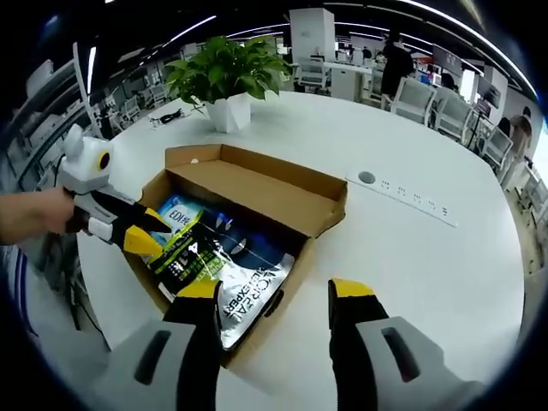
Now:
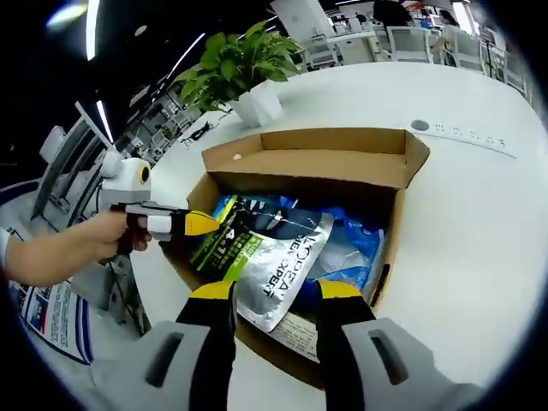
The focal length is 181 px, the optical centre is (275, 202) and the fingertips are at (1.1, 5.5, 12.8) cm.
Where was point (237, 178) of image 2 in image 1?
[189, 184]
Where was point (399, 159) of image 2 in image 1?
[330, 206]
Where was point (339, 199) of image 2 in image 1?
[265, 228]
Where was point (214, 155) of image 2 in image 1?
[175, 154]
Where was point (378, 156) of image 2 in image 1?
[314, 197]
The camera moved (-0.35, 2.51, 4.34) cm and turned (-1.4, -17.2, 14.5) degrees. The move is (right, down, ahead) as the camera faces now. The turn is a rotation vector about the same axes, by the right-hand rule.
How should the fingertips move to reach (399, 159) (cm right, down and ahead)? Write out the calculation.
Same point in image 1: (330, 206)
Lens distortion: too large to triangulate
Depth by eye ≈ 19.4 cm
Right of the camera ≈ 16.5 cm
Down from the camera ≈ -5.7 cm
From the fingertips = (right, down, depth) - fingertips = (16.5, -5.7, 19.4) - (1.1, 5.5, 12.8) = (15.4, -11.2, 6.6) cm
Between the fingers? no
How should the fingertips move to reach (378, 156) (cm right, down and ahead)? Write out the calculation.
Same point in image 1: (314, 197)
Lens distortion: too large to triangulate
Depth by eye ≈ 22.5 cm
Right of the camera ≈ 14.9 cm
Down from the camera ≈ -6.7 cm
From the fingertips = (right, down, depth) - fingertips = (14.9, -6.7, 22.5) - (1.1, 5.5, 12.8) = (13.8, -12.2, 9.7) cm
Between the fingers? no
